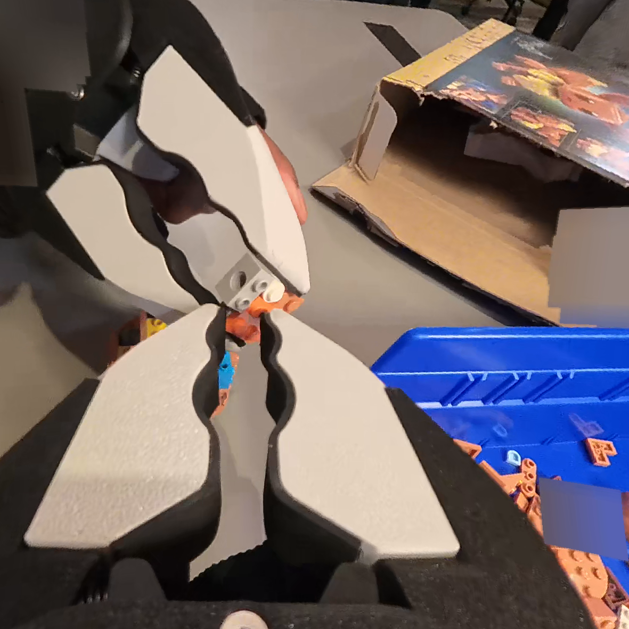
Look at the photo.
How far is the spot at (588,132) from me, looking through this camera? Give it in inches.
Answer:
16 in
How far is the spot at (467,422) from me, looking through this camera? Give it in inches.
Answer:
10 in
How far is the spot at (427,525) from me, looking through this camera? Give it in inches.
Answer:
3 in
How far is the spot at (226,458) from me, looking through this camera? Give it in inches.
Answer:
9 in
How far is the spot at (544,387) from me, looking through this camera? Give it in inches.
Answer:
9 in
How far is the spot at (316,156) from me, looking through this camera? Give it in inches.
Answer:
17 in
